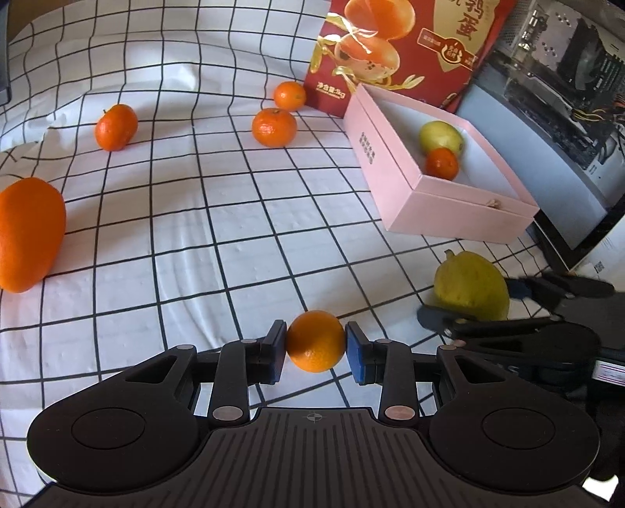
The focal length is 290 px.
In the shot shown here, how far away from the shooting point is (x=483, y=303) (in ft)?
0.598

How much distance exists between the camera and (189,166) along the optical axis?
0.254 m

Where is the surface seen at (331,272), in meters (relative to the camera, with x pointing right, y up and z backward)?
(0.014, -0.011, -0.224)

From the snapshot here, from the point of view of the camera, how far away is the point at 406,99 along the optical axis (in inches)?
13.72

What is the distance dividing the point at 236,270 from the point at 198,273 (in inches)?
1.08

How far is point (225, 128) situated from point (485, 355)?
1.090 feet

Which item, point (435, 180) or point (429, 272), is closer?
point (435, 180)

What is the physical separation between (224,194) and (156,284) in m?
0.103

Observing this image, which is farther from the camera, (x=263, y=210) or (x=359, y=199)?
(x=359, y=199)

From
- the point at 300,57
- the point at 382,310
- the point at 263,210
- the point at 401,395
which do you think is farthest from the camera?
the point at 300,57

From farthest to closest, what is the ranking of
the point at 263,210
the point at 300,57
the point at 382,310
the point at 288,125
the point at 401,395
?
the point at 300,57, the point at 288,125, the point at 263,210, the point at 382,310, the point at 401,395

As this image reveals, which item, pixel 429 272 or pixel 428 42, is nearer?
pixel 429 272

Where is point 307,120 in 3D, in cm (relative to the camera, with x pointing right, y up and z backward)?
(-0.8, 18.4, -36.3)

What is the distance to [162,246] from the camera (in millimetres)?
197

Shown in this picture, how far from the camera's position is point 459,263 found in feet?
0.662

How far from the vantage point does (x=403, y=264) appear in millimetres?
249

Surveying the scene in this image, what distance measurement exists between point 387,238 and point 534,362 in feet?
0.577

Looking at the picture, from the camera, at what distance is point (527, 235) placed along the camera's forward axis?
14.19 inches

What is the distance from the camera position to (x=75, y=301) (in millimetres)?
151

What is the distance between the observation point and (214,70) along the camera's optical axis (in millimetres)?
291

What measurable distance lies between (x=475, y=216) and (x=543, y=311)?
14.6 centimetres

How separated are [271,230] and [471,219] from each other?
0.201 m

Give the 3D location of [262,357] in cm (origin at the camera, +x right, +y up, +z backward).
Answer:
(-1.8, -3.6, -10.1)
